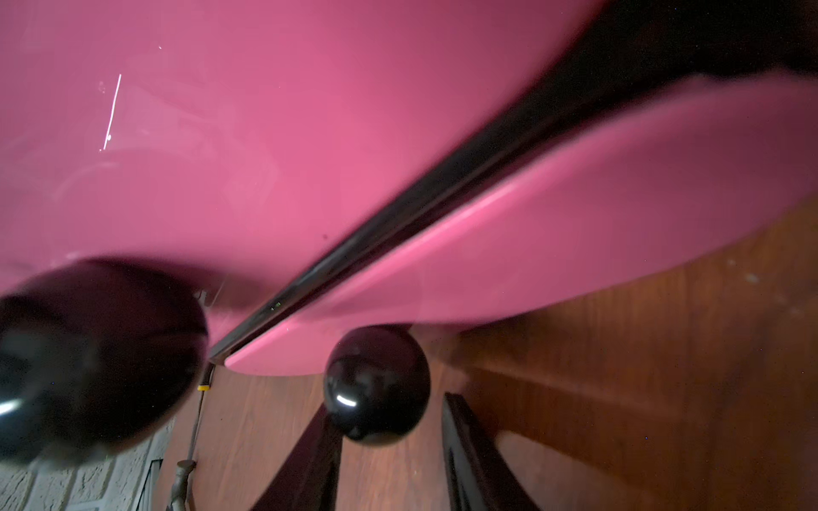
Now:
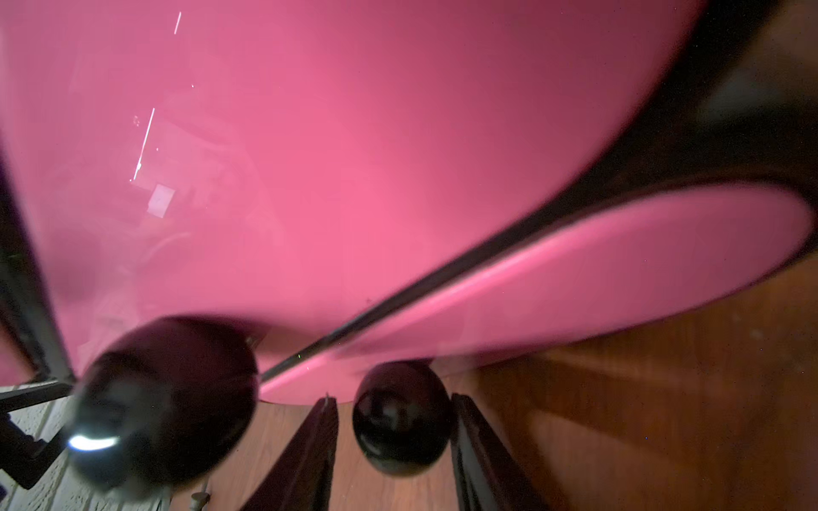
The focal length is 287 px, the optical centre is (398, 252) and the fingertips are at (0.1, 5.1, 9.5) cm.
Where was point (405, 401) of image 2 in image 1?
[381, 367]
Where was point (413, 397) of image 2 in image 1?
[390, 364]
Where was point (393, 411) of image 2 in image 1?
[367, 378]
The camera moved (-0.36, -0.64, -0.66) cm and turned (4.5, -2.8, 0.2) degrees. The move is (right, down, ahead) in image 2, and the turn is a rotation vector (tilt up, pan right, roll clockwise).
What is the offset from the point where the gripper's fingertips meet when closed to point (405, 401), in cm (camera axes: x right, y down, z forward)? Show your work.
Same point in image 1: (381, 367)
Lens distortion: small, but non-square pixels can throw off triangulation
Estimated depth ≈ 7.9 cm
Right of the camera ≈ 0.2 cm
Down from the camera ≈ 3.8 cm
Offset = (right, down, depth) − fingertips = (0.2, 3.8, 7.9) − (0.1, 5.1, 9.5) = (0.1, -1.3, -1.6) cm
Between the fingers? no
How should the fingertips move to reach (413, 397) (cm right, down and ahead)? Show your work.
Same point in image 1: (390, 364)
Lens distortion: small, but non-square pixels can throw off triangulation
Estimated depth ≈ 8.0 cm
Right of the camera ≈ 0.4 cm
Down from the camera ≈ 3.8 cm
Offset = (right, down, depth) − fingertips = (0.4, 3.8, 8.0) − (0.1, 5.1, 9.5) = (0.3, -1.3, -1.5) cm
Between the fingers? no
